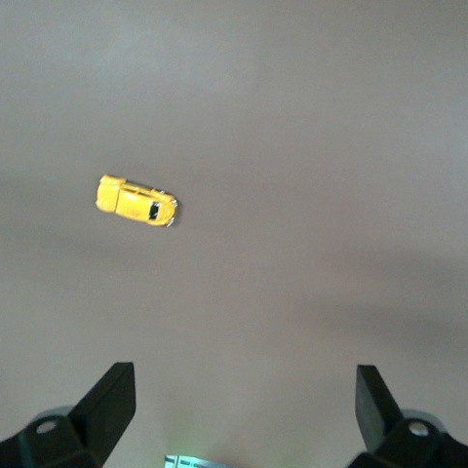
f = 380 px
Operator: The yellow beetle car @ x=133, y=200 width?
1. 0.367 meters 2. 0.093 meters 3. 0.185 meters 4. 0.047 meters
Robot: 4.
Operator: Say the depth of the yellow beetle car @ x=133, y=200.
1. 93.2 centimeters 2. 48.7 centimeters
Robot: 2.
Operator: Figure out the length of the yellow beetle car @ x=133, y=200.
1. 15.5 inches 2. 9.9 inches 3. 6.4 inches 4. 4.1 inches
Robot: 4.
